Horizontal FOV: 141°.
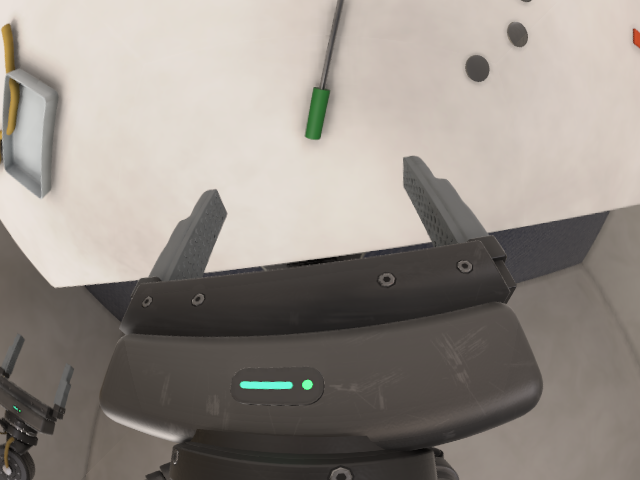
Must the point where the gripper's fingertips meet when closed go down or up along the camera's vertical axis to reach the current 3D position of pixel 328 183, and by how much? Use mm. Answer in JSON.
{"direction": "up", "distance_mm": 32}

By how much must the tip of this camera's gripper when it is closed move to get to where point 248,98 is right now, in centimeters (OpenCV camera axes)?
(-6.3, -10.6, 7.2)

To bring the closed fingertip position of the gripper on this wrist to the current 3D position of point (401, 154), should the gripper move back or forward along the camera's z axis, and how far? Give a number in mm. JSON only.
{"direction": "forward", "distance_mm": 118}

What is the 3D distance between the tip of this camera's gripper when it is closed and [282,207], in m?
0.166

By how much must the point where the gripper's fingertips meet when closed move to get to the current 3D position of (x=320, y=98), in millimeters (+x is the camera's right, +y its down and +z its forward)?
(7, -96, 63)

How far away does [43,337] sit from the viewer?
1.100 meters

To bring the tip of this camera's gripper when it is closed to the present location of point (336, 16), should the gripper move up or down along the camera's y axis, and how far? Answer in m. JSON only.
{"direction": "up", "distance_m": 0.158}

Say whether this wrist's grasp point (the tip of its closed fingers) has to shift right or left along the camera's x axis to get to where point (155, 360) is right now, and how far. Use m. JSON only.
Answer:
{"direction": "left", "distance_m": 0.035}

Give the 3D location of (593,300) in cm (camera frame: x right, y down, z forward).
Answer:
(249.9, 55.3, 138.4)

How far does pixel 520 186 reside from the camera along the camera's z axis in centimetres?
29.0

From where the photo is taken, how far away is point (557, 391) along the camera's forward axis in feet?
3.420

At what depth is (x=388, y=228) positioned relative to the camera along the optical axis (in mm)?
337

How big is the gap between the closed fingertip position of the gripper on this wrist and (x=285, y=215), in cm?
17.3

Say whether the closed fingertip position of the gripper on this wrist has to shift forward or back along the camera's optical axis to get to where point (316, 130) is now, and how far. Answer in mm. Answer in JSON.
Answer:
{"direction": "forward", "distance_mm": 84}

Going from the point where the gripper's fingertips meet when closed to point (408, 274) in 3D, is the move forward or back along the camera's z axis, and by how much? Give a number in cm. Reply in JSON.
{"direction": "back", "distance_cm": 8.9}

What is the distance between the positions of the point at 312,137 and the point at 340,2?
0.437 feet

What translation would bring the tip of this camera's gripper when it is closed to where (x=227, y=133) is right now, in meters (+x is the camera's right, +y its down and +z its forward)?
(-0.090, -0.079, 0.095)

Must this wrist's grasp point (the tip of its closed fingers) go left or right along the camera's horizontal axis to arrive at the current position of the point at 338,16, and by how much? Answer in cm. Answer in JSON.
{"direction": "right", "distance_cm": 2.2}

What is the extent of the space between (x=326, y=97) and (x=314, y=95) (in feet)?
0.036
